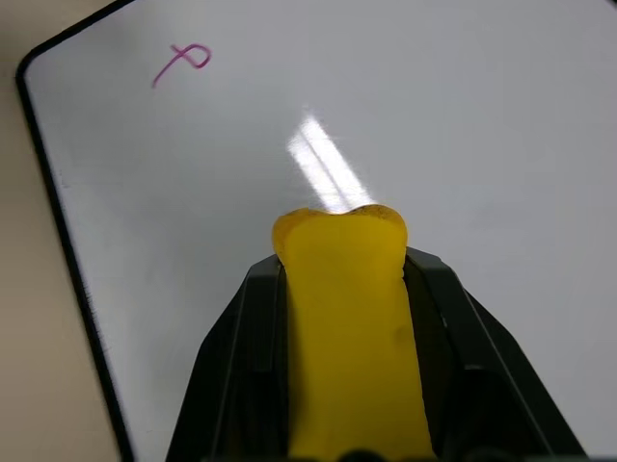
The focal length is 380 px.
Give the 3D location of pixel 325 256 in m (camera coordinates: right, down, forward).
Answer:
(0.005, 0.006, 0.085)

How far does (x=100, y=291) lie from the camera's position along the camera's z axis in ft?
0.41

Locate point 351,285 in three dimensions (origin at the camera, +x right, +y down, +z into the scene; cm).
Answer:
(1.0, 1.2, 8.2)

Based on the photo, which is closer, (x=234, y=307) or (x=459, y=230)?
(x=234, y=307)

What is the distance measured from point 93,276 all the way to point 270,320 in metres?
0.09

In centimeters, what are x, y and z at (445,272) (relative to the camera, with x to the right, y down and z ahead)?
(3.0, 0.9, 8.0)

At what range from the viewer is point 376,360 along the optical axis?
7.6cm

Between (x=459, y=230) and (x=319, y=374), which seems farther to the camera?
(x=459, y=230)

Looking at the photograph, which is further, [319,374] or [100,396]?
[100,396]

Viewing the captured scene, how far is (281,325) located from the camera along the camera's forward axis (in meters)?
0.07

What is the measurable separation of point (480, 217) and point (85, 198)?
0.13m

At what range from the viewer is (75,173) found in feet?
0.46

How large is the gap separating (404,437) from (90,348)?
10.4cm

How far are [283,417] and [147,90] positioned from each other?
12.9 cm

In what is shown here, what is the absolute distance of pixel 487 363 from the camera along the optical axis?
0.200ft

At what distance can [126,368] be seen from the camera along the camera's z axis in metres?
0.12

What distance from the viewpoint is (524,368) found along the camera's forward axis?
0.202 ft

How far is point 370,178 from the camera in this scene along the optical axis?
0.12 meters

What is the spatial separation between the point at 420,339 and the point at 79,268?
0.12 meters

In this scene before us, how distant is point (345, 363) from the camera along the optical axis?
76mm

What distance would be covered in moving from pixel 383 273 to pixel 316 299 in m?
0.02
